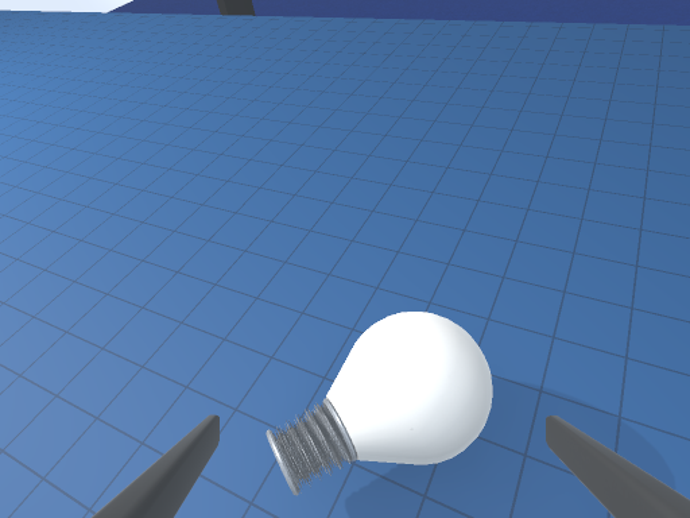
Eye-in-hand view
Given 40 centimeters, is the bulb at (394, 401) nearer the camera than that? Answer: yes
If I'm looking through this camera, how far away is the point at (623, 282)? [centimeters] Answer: 24.7 centimeters
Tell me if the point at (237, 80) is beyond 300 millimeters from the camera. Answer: yes
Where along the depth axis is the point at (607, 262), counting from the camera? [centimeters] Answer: 25.8 centimeters
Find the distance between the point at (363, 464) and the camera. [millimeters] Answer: 197 millimeters
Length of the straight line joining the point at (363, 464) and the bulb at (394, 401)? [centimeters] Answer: 5.3 centimeters
